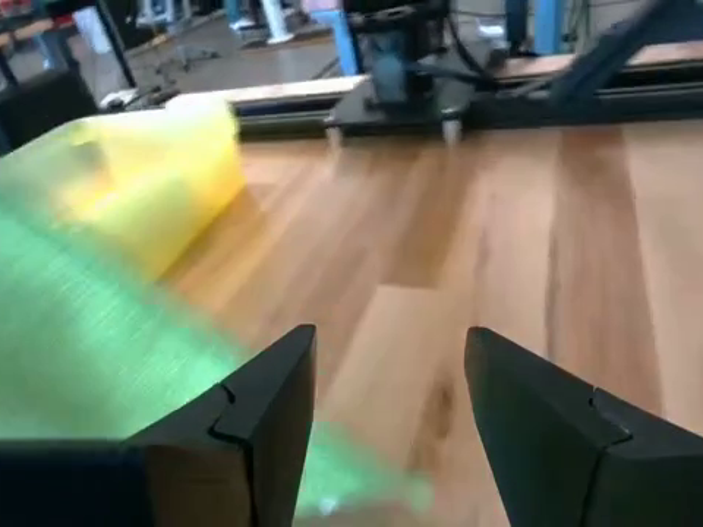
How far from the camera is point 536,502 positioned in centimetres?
7.5

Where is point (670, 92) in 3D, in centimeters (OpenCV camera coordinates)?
(23.0, -12.3, 33.8)

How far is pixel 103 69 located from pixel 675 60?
4205mm

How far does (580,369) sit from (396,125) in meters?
0.270

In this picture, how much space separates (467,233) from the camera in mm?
288

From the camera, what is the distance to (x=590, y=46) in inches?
13.59

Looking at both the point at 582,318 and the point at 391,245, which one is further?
the point at 391,245

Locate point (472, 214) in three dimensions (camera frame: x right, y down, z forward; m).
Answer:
(0.077, -0.031, 0.303)

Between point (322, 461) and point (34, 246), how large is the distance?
5.01 inches

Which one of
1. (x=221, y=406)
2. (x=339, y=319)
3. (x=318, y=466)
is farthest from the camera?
(x=339, y=319)

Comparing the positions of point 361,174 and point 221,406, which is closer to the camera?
point 221,406

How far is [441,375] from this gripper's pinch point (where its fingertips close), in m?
0.107

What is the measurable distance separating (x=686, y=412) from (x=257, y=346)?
19.0cm

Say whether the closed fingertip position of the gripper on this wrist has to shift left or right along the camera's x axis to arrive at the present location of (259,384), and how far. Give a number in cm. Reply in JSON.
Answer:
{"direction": "left", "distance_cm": 2.6}

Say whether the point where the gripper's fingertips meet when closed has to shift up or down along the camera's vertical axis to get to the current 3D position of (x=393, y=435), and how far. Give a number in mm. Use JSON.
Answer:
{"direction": "down", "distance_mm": 49}

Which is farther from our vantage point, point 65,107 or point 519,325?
point 65,107

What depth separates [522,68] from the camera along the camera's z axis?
1.337 feet

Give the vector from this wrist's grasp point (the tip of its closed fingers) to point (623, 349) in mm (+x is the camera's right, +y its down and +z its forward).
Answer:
(104, 16, 89)

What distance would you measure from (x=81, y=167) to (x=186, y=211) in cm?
14.7

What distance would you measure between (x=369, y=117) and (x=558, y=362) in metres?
0.278

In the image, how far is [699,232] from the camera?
0.802ft

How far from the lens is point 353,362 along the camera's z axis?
226 millimetres

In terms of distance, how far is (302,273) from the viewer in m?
0.291

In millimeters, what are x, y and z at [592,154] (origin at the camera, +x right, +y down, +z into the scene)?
(170, -77, 330)

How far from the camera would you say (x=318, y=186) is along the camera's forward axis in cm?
38.0

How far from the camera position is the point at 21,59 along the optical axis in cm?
304.9

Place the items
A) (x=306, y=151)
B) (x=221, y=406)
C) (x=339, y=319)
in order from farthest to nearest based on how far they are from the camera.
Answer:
(x=306, y=151)
(x=339, y=319)
(x=221, y=406)
